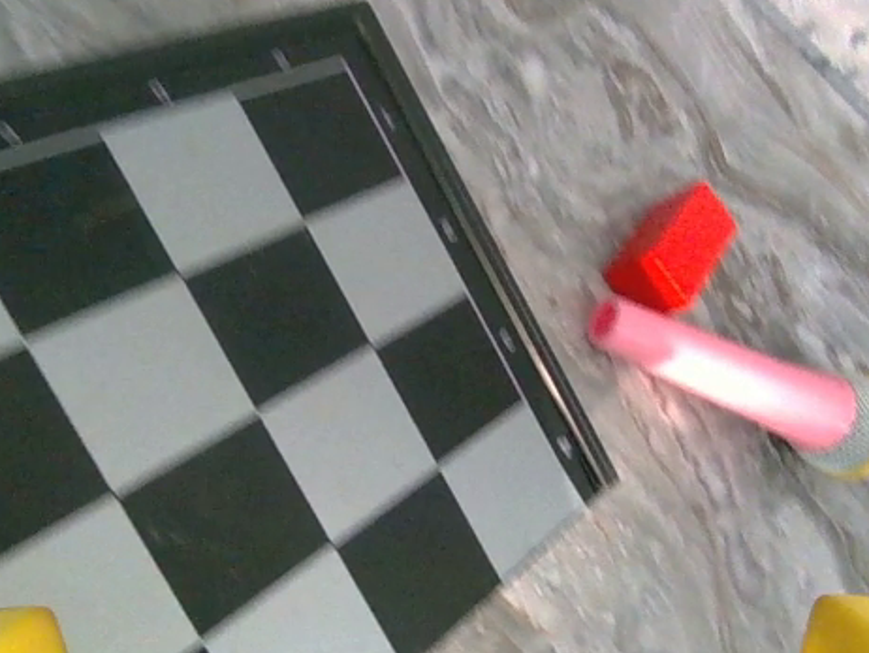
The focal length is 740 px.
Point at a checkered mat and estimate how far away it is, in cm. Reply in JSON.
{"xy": [183, 382], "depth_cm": 18.1}
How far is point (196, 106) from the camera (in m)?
0.198
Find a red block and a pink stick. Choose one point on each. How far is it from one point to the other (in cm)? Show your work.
Red block: at (672, 245), depth ≈ 31.0 cm
Pink stick: at (726, 382), depth ≈ 31.7 cm
Difference in the image plane ≈ 6.4 cm
Depth difference = 31.7 − 31.0 = 0.7 cm
Total distance = √(difference in the image plane² + depth difference²) = √(6.4² + 0.7²) = 6.4 cm
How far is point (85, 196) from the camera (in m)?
0.178
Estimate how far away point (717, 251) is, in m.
0.326
